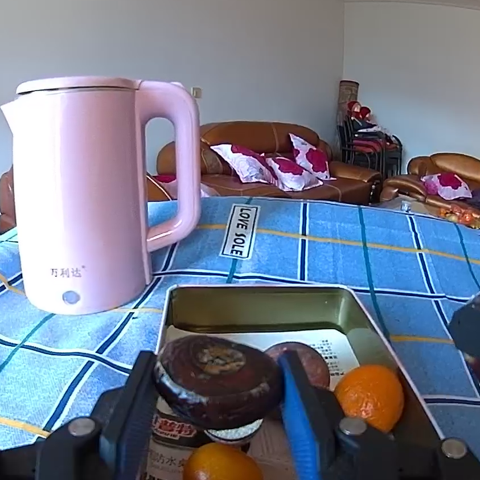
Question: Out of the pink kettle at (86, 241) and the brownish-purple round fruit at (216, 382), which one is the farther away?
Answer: the pink kettle

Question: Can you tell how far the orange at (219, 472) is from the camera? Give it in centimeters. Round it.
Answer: 14 centimeters

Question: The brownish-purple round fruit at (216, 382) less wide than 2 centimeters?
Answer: no

